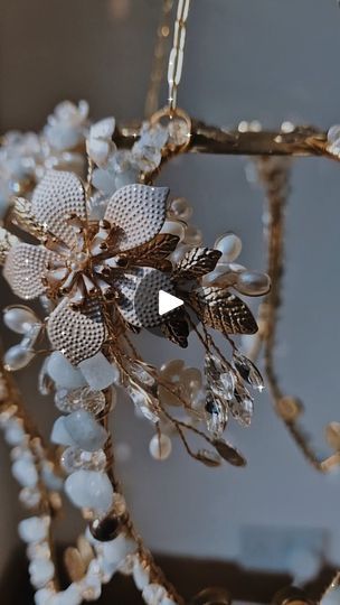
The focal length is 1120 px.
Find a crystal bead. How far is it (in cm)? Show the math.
Position in the image: (79, 400)
Opposite edges: (55, 399), (104, 401)
Size in pixels = √((104 − 55)² + (401 − 399)²) = 49 px
True size ≈ 1.4 cm
Depth = focal length × true size ÷ size in pixels = 1120 × 1.4 ÷ 49 = 32.0 cm
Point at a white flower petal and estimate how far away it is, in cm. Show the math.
Position in the image: (59, 203)
Opposite edges: (57, 170), (64, 242)
Size in pixels = √((64 − 57)² + (242 − 170)²) = 72 px
True size ≈ 2.0 cm
Depth = focal length × true size ÷ size in pixels = 1120 × 2.0 ÷ 72 = 31.1 cm
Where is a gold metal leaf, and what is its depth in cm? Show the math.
Position in the image: (223, 310)
Opposite edges: (190, 294), (256, 329)
Size in pixels = √((256 − 190)² + (329 − 294)²) = 75 px
True size ≈ 2.0 cm
Depth = focal length × true size ÷ size in pixels = 1120 × 2.0 ÷ 75 = 29.9 cm
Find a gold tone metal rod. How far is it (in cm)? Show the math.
Position in the image: (244, 140)
Opposite edges: (114, 136), (327, 142)
Size in pixels = √((327 − 114)² + (142 − 136)²) = 213 px
True size ≈ 6.4 cm
Depth = focal length × true size ÷ size in pixels = 1120 × 6.4 ÷ 213 = 33.7 cm
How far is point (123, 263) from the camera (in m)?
0.299
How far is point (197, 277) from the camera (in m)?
0.300
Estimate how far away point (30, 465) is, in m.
0.392
